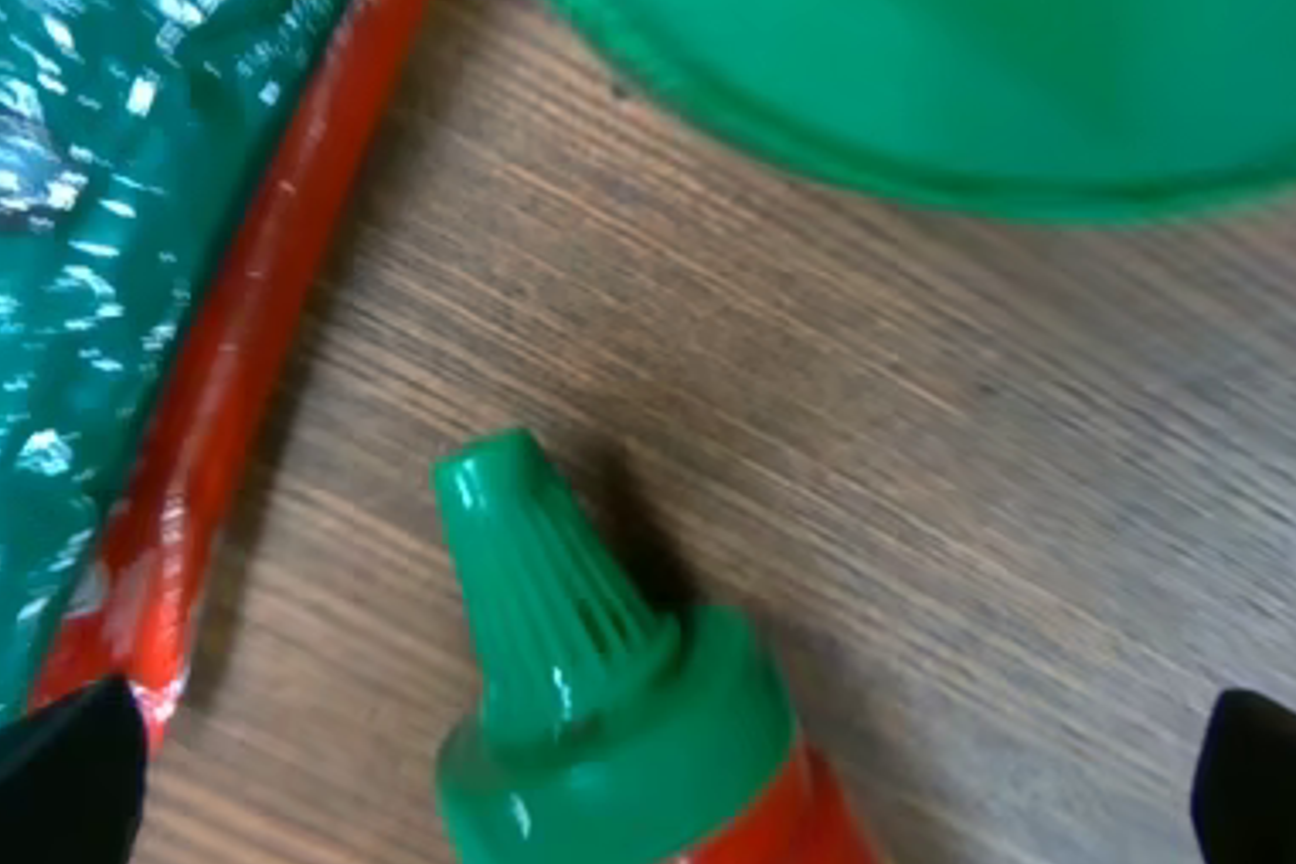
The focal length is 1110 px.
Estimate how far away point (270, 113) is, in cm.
11.4
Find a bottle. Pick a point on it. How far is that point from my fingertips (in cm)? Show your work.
Where the fingertips would meet: at (667, 742), depth ~ 9.5 cm
Bottle: at (654, 831), depth ~ 10.7 cm
Ahead = object depth - fingertip depth = 10.7 - 9.5 = 1.2 cm
Right of the fingertips ~ -0.1 cm
Down from the fingertips ~ 1.3 cm
Total distance = sqrt(ahead**2 + right**2 + down**2) = sqrt(1.2**2 + (-0.1)**2 + 1.3**2) = 1.8 cm
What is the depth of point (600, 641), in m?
0.113
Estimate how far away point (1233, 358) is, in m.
0.136
